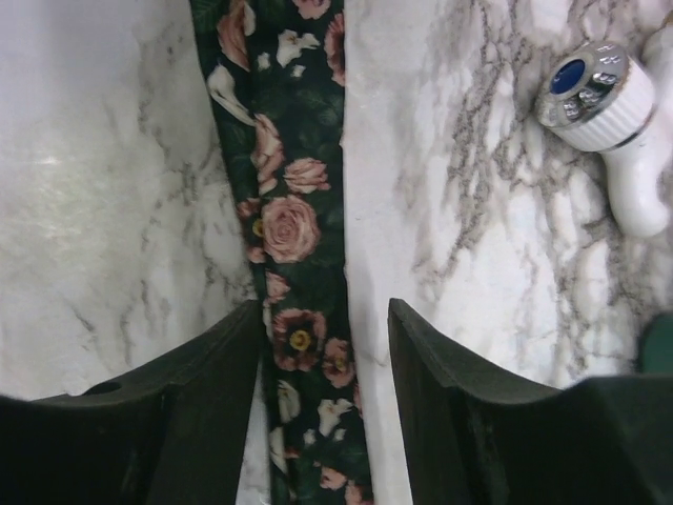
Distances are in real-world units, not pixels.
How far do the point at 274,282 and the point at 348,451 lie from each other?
71 millimetres

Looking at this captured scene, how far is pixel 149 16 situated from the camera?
0.463 ft

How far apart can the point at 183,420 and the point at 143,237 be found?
8.5 cm

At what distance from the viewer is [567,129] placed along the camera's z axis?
0.560 ft

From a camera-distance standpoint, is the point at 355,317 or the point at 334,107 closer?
the point at 334,107

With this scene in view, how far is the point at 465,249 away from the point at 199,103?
122 mm

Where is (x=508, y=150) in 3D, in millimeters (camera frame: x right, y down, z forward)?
(77, -47, 186)

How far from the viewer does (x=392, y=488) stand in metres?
0.17

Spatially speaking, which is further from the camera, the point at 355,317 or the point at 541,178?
the point at 541,178

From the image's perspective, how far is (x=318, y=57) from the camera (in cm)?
13.7

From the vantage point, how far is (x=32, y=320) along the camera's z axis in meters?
0.13

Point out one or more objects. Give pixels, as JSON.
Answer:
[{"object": "tie", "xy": [300, 210]}]

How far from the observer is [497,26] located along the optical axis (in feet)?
0.60

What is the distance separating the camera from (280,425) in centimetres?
15.1

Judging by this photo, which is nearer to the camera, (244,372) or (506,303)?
(244,372)

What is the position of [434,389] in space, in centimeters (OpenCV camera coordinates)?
(1.8, 2.6, 7.8)

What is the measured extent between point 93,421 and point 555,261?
7.85 inches

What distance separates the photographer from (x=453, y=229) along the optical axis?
17.9 cm
